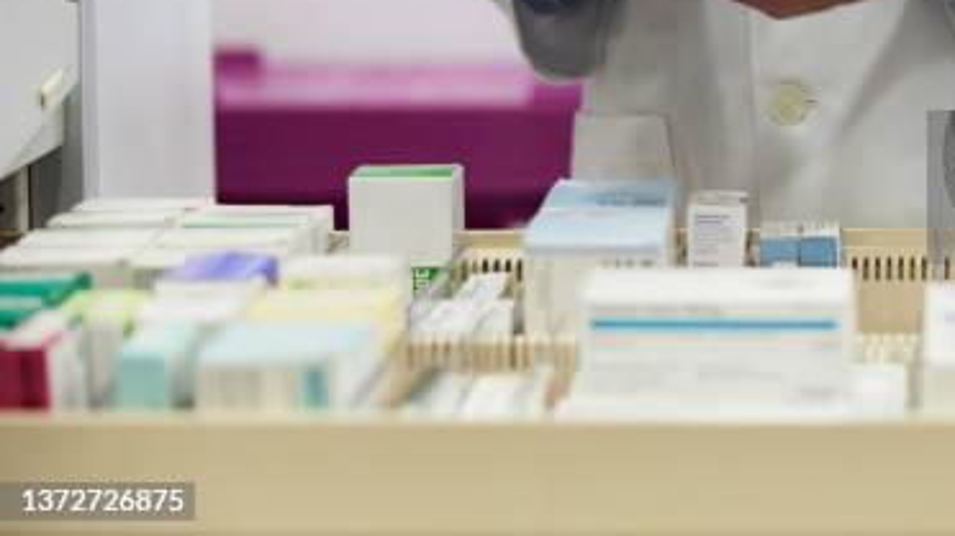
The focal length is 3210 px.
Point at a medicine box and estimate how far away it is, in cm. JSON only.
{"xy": [720, 339], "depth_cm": 136.3}
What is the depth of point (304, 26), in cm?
356.7
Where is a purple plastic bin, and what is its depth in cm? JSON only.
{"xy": [388, 129], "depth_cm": 341.9}
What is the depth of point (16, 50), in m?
1.710
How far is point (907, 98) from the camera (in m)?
1.826
